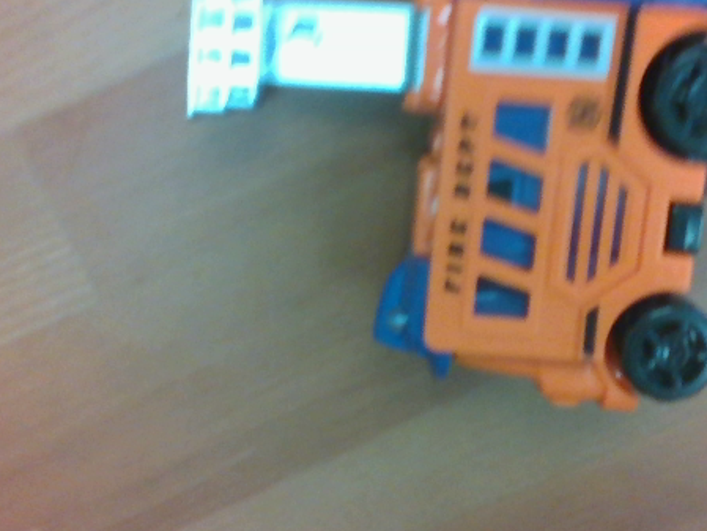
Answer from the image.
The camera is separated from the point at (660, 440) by 28.0 cm.
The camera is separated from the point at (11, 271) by 26.9 cm.
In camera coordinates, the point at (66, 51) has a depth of 26.0 cm.
